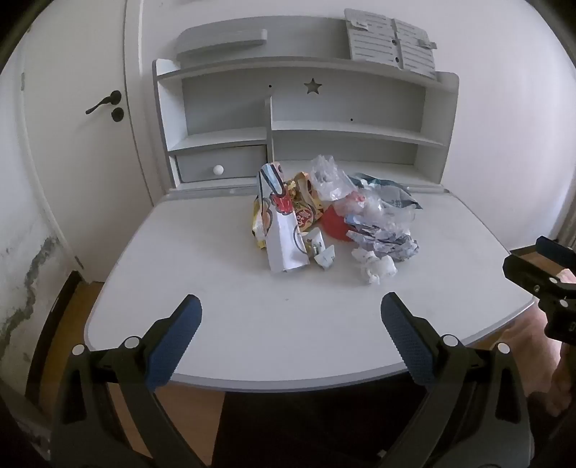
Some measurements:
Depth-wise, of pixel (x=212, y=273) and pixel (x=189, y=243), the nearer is pixel (x=212, y=273).
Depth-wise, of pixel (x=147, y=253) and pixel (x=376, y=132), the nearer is pixel (x=147, y=253).
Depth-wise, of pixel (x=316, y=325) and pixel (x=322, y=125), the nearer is pixel (x=316, y=325).
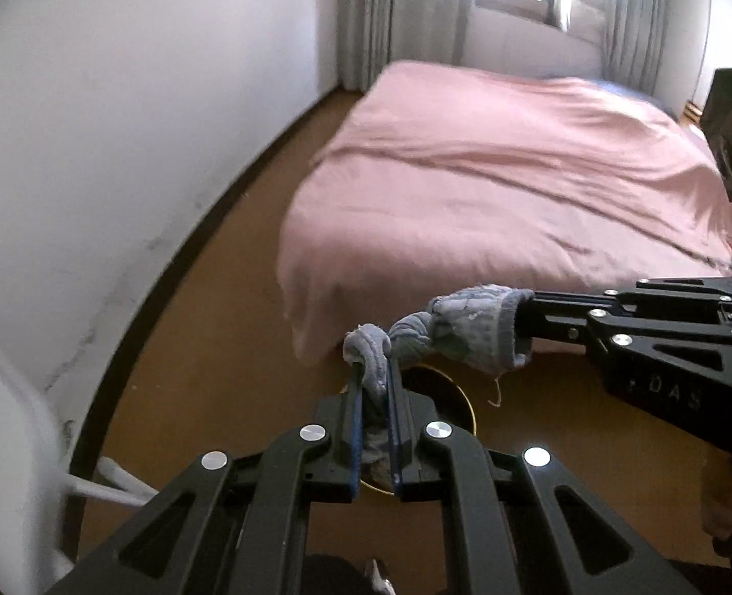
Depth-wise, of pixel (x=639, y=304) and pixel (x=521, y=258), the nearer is pixel (x=639, y=304).
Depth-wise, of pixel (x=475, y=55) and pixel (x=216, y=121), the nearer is pixel (x=216, y=121).
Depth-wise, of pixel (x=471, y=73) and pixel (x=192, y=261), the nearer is pixel (x=192, y=261).
